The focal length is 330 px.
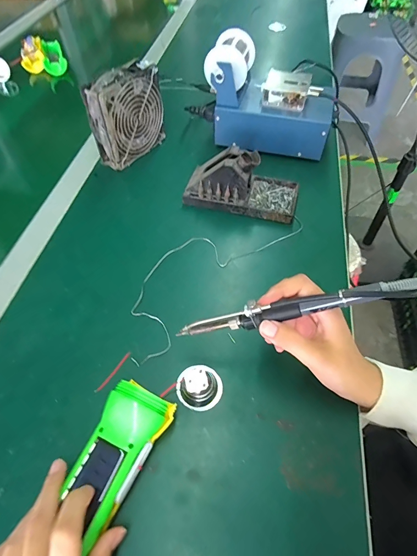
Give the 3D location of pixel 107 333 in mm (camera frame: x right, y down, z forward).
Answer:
(-112, 62, 367)

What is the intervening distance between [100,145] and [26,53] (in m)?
0.48

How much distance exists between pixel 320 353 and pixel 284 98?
0.43 meters

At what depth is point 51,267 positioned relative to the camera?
412 millimetres

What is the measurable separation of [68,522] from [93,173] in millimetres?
468

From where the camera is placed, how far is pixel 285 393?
1.074 feet

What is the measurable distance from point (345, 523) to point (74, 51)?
5.162ft

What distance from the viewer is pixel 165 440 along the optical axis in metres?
0.31

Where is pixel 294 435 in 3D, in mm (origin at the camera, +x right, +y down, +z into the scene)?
(80, 147, 308)

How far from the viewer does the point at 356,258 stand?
78.8cm

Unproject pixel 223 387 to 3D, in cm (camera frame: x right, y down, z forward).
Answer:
(1.5, 11.1, 33.3)

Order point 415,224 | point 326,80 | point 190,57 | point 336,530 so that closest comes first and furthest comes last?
point 336,530 → point 326,80 → point 190,57 → point 415,224

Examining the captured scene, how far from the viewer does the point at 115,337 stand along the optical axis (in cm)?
36.5

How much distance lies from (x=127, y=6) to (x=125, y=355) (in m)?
2.11

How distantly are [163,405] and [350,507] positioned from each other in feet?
0.58

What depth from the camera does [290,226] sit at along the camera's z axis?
460 millimetres

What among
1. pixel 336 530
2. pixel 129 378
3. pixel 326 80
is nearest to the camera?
pixel 336 530

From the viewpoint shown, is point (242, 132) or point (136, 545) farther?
point (242, 132)

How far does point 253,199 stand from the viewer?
483 millimetres

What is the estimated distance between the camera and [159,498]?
27.8 cm

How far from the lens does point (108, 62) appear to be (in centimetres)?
167.0

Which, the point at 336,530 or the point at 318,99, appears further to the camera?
the point at 318,99

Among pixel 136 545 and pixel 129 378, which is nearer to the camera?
pixel 136 545
